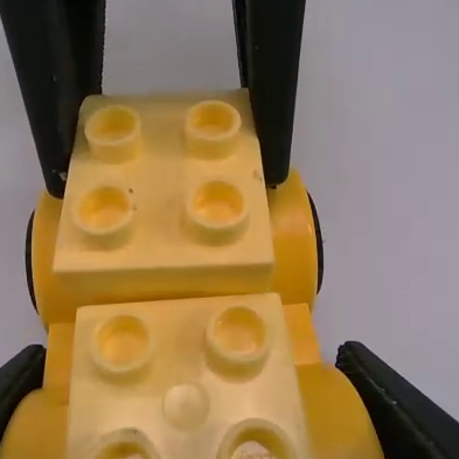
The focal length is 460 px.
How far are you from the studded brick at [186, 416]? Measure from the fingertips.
About 36 mm straight-line.
